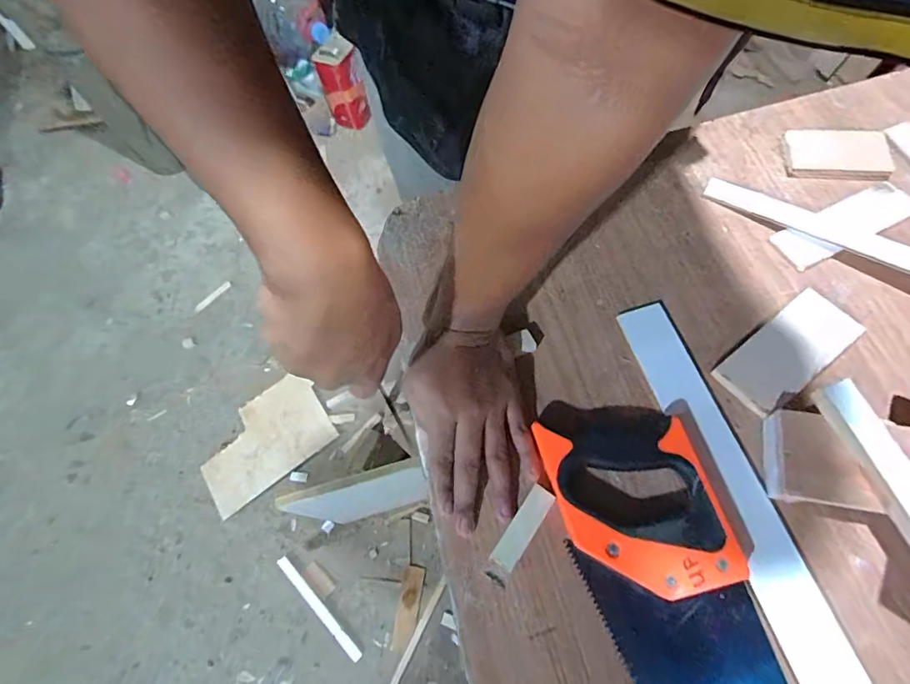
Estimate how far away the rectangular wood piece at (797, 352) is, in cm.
40.5
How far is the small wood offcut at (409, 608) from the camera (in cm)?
102.7
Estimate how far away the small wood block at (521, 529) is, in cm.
37.3
